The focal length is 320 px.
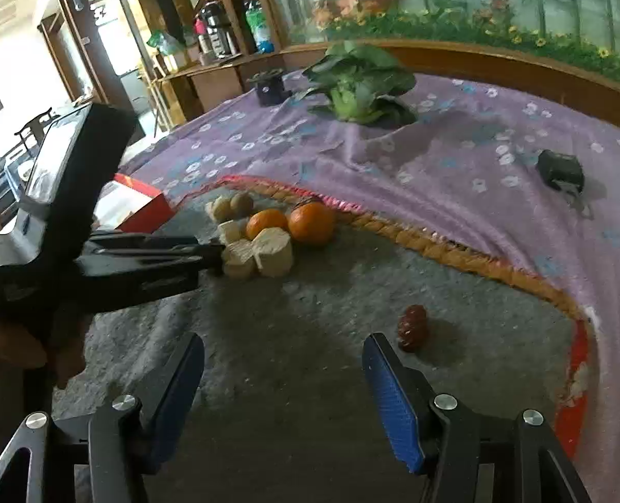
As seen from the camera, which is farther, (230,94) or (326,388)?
(230,94)

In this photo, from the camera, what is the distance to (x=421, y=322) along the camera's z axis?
167mm

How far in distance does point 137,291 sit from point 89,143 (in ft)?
0.240

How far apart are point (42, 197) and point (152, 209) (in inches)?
8.09

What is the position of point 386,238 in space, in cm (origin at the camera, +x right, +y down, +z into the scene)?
(5.8, -0.9, 23.4)

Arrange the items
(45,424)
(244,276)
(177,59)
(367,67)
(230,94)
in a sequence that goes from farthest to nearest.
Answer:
(177,59) > (230,94) > (367,67) > (244,276) > (45,424)

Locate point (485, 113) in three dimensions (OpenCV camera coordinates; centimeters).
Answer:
(26.5, -20.3, 38.8)

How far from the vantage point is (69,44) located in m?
2.451

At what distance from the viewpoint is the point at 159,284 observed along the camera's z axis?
14.6 cm

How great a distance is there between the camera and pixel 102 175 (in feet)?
0.383

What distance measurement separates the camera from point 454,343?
166 millimetres

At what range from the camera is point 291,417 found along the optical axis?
155mm

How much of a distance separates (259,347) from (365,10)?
1397 mm

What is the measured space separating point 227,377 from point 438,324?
13.2cm

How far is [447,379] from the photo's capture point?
0.152 m

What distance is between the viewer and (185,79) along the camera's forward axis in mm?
1934

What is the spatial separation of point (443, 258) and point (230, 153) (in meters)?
0.332

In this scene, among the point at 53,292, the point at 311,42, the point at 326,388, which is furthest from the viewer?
the point at 311,42

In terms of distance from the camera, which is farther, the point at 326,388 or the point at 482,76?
the point at 482,76

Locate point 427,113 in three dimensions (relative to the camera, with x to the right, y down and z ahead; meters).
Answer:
(0.175, -0.201, 0.411)

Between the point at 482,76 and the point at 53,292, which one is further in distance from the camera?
the point at 482,76

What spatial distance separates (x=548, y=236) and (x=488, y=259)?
0.082m

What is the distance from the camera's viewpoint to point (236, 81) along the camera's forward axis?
1.434 metres
